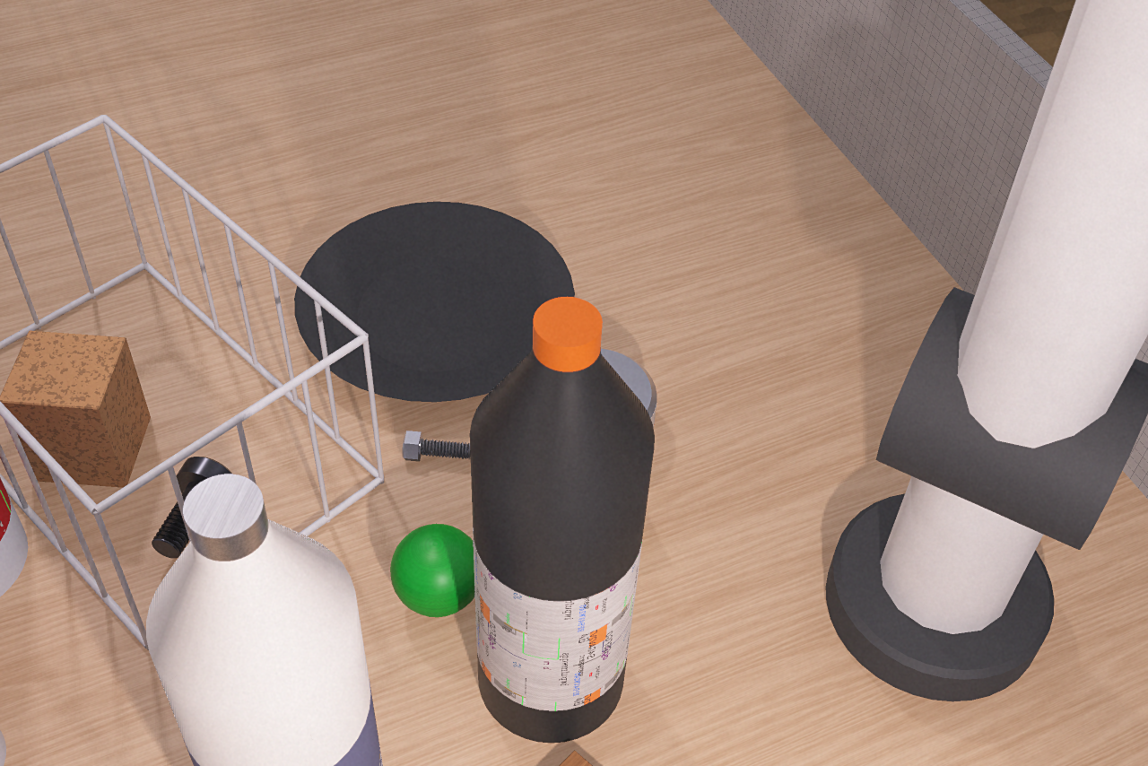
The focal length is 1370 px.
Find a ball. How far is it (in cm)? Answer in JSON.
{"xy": [434, 570], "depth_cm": 81.2}
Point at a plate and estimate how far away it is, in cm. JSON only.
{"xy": [431, 298], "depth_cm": 102.5}
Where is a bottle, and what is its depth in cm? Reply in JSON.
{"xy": [260, 640], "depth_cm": 54.5}
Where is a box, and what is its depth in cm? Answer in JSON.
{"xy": [79, 405], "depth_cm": 84.5}
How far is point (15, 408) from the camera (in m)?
0.85
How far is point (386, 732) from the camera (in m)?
0.80
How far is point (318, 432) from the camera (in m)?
0.94
